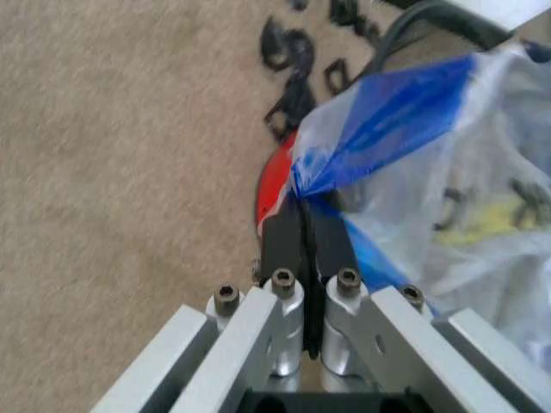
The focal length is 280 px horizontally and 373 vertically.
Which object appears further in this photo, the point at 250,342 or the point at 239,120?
the point at 239,120

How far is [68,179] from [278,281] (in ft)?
1.17

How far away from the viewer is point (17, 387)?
0.996 feet

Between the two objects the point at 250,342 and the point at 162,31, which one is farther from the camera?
the point at 162,31

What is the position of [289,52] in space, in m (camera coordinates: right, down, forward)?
(0.024, -0.197, 0.469)

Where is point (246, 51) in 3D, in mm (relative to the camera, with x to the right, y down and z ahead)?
(-45, -186, 439)

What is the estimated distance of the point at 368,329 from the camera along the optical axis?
78 millimetres

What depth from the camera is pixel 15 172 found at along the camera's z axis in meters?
0.31

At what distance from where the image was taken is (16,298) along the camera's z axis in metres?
0.31

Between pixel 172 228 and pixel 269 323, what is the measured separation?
33.6 centimetres

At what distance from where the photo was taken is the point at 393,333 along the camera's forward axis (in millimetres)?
69

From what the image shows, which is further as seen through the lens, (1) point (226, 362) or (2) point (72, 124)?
(2) point (72, 124)

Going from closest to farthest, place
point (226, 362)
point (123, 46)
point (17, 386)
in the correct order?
point (226, 362) → point (17, 386) → point (123, 46)

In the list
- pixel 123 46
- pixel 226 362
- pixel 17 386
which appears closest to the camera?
pixel 226 362

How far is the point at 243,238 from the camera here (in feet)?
1.39

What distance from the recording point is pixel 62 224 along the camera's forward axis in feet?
1.08

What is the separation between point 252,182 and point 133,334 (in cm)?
22.5

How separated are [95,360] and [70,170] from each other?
0.576ft

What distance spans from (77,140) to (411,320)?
0.40 m

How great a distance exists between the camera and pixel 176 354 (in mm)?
67

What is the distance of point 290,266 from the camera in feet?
0.32

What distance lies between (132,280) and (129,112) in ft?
0.54

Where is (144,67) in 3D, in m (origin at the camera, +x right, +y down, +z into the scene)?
(-0.179, -0.144, 0.376)
